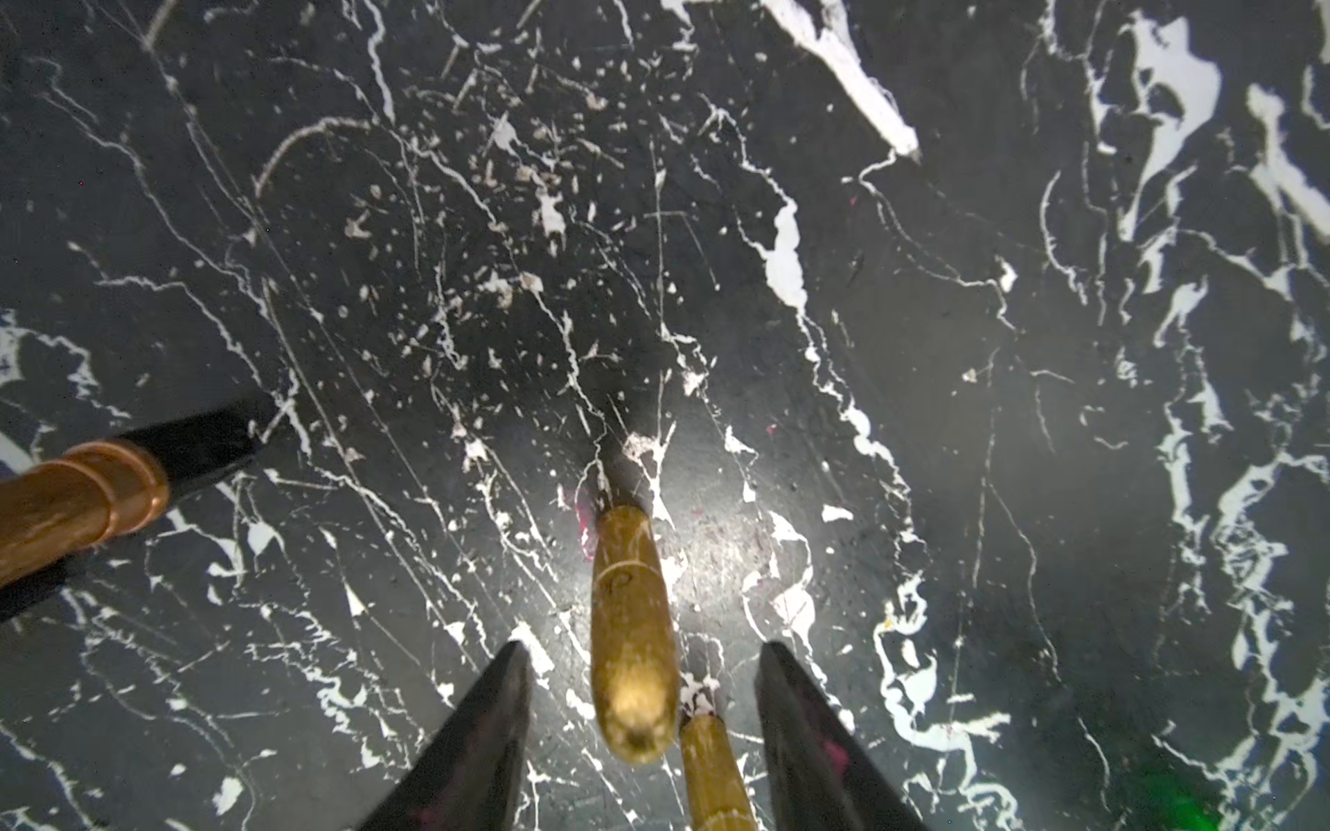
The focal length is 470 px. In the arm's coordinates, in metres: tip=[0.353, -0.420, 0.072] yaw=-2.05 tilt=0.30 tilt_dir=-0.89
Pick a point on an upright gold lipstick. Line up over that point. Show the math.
Upright gold lipstick: at (625, 589)
Spot straight below the gripper: (650, 668)
Offset right in the image ≈ -0.004 m
Offset up in the image ≈ 0.008 m
Image right, in the arm's axes = (cos(yaw), sin(yaw)) = (cos(-2.05), sin(-2.05)) = (-0.461, -0.887)
Image up, in the arm's axes = (-sin(yaw), cos(yaw)) = (0.887, -0.461)
Move = offset right × image right + offset up × image up = -0.004 × (-0.461, -0.887) + 0.008 × (0.887, -0.461) = (0.009, 0.000) m
Goal = tip + move = (0.353, -0.420) + (0.009, 0.000) = (0.362, -0.420) m
Distance to move = √(0.009² + 0.000²) = 0.009 m
Lined up to begin with (within 0.02 m)? 0.009 < 0.02, so yes
